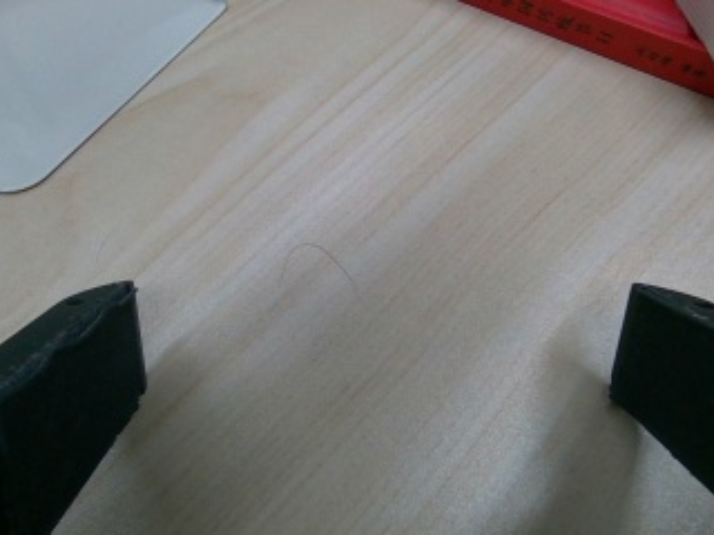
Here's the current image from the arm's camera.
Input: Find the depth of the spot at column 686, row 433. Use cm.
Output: ~7.4cm
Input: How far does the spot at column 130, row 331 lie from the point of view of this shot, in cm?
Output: ~7.6cm
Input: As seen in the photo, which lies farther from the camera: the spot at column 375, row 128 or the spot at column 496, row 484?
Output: the spot at column 375, row 128
